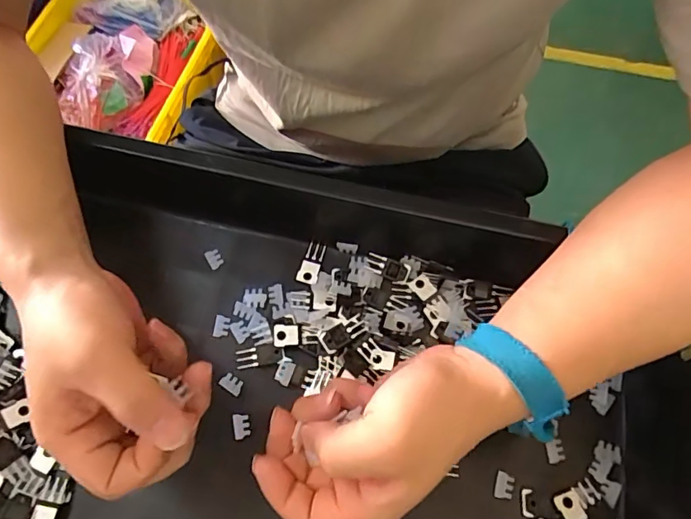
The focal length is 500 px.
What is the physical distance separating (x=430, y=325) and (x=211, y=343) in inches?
6.33

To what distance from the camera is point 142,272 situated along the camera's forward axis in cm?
39.1

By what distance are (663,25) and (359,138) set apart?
23.6cm

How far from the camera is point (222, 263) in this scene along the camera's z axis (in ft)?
1.268

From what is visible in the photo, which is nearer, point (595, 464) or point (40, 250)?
point (40, 250)

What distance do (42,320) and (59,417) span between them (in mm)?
48

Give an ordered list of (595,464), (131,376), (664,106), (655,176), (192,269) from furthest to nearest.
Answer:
1. (664,106)
2. (192,269)
3. (595,464)
4. (655,176)
5. (131,376)

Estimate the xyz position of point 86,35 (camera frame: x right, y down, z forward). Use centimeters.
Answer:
(-66.9, -57.8, 124.1)

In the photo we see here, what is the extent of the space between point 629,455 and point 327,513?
0.216 meters

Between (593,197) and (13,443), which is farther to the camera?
(593,197)

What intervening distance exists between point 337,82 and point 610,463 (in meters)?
0.320

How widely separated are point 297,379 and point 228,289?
3.45 inches

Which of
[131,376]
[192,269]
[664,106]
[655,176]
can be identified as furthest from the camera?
[664,106]

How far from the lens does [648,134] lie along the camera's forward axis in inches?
53.53

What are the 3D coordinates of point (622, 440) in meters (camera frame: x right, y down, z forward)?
(0.184, 0.121, 0.346)

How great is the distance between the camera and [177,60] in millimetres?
1266

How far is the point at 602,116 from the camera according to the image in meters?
1.416

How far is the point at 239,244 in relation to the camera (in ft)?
1.282

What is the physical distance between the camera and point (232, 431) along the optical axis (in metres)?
0.336

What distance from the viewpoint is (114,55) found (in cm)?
122.5

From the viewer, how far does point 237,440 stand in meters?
0.335

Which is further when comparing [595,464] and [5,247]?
[595,464]

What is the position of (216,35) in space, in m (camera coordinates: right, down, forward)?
(-0.098, -0.170, 0.371)
